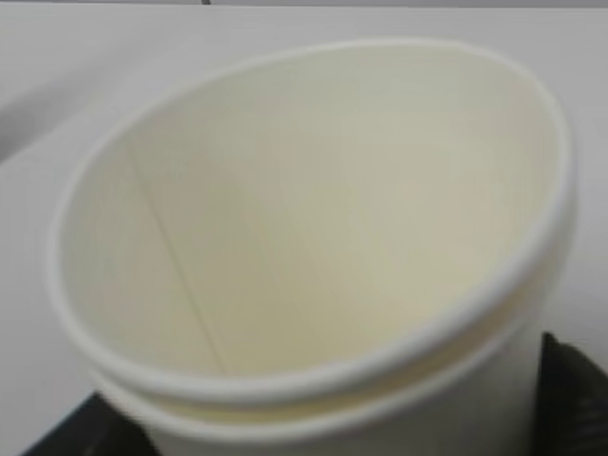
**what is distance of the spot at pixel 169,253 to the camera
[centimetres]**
12.5 centimetres

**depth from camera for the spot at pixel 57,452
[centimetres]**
9.0 centimetres

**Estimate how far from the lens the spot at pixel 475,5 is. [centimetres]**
38.9 centimetres

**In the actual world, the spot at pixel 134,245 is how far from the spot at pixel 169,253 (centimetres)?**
0.9 centimetres

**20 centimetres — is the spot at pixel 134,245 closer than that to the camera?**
yes

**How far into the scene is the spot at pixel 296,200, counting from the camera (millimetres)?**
136 millimetres

